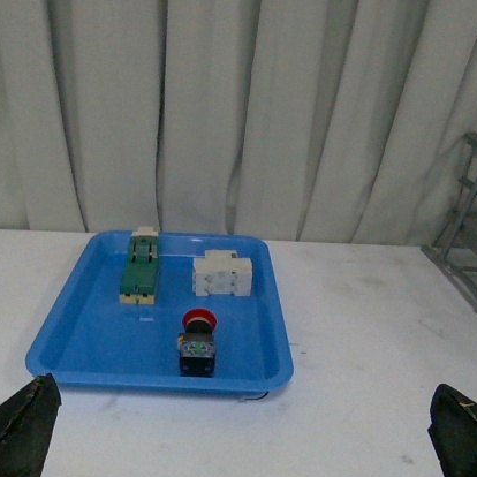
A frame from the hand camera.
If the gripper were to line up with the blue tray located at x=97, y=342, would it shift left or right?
left
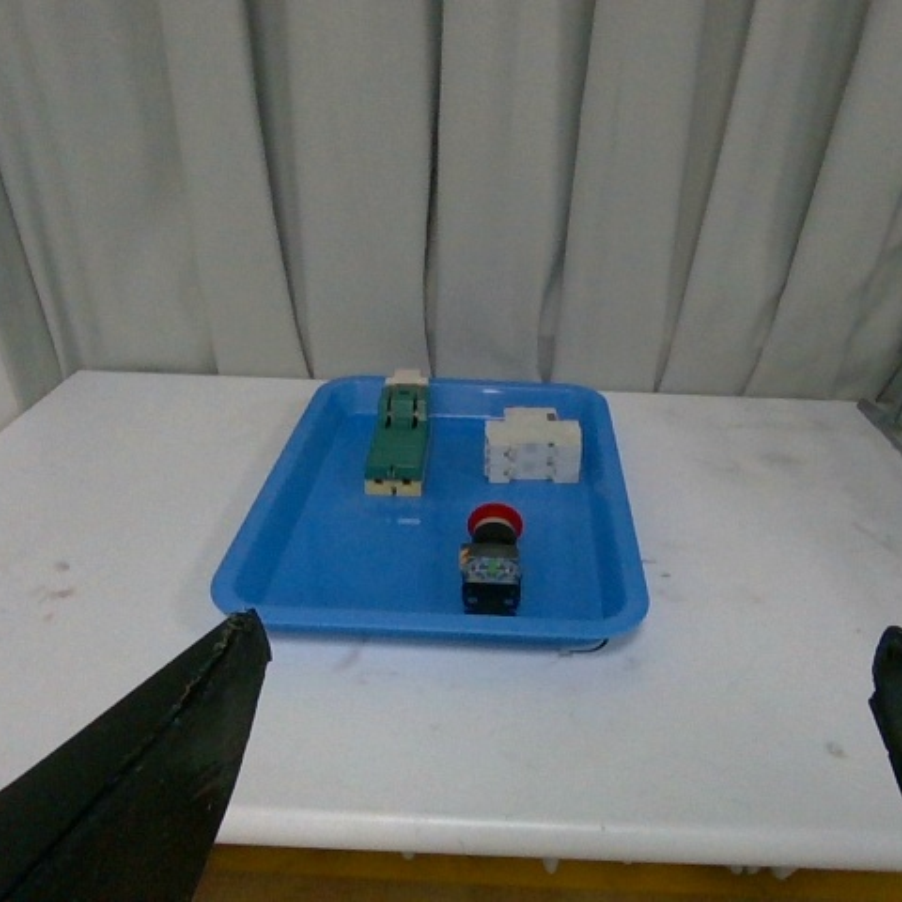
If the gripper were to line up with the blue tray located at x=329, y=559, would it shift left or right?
left
